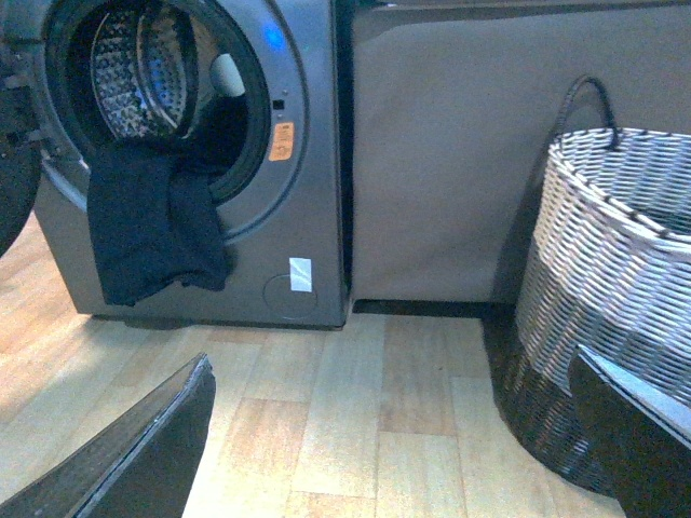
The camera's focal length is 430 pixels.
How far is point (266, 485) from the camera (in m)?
0.635
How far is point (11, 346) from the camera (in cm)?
89.3
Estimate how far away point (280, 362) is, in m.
0.859
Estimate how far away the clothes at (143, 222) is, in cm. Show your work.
Actual span ≈ 23.7 cm
Edges: (90, 232), (216, 209)
Span in pixels = √((216 − 90)² + (232 − 209)²) = 128 px
Distance = focal length × actual span ÷ span in pixels = 430 × 23.7 ÷ 128 = 79.6 cm
